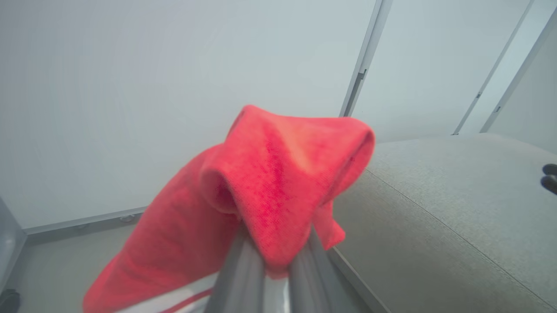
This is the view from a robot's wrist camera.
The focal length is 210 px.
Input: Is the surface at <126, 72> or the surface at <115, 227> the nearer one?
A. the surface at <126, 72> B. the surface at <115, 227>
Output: A
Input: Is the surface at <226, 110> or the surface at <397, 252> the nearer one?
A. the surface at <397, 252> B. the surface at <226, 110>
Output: A
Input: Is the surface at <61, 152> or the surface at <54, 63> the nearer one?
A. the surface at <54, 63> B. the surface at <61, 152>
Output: A
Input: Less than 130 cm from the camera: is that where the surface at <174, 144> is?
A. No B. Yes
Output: B
